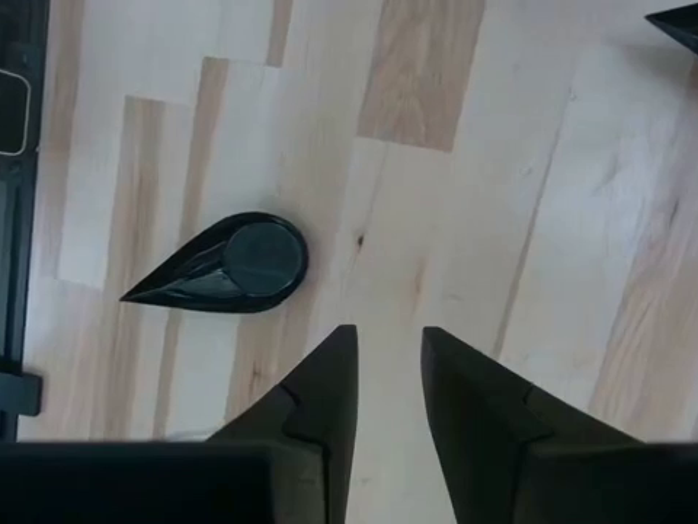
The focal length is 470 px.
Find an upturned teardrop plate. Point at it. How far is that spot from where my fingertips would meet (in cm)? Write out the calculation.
Where the fingertips would meet: pixel (390, 346), depth ≈ 10.9 cm
Upturned teardrop plate: pixel (221, 268), depth ≈ 23.6 cm
Ahead = object depth − fingertip depth = 23.6 − 10.9 = 12.7 cm
Right of the fingertips ≈ -7.2 cm
Down from the fingertips ≈ -1.7 cm
Distance = √(ahead² + right² + down²) = √(12.7² + (-7.2)² + (-1.7)²) = 14.7 cm
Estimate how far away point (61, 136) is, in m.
0.27
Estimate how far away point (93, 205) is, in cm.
27.0
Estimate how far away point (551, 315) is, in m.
0.22
